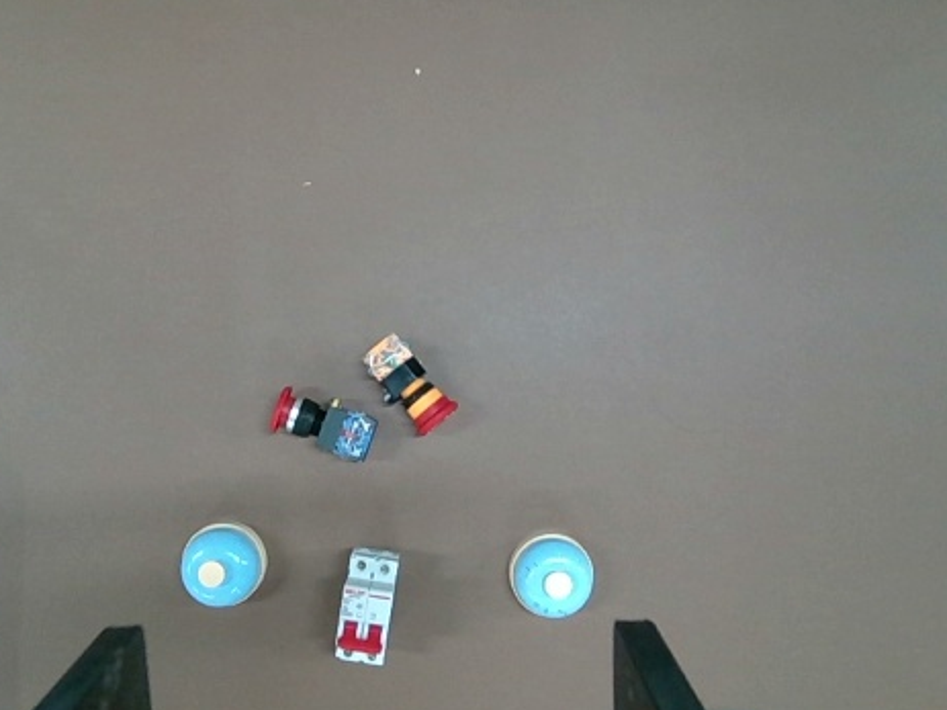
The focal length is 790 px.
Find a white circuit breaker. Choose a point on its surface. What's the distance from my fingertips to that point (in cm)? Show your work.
Where the fingertips would meet: at (380, 637), depth ≈ 16.4 cm
White circuit breaker: at (371, 582), depth ≈ 57.2 cm
Ahead = object depth - fingertip depth = 57.2 - 16.4 = 40.8 cm
Right of the fingertips ≈ -3.3 cm
Down from the fingertips ≈ 10.9 cm
Total distance = sqrt(ahead^2 + right^2 + down^2) = sqrt(40.8^2 + (-3.3)^2 + 10.9^2) = 42.4 cm
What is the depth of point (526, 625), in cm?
62.1
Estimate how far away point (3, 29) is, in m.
0.644
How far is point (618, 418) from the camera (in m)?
0.629
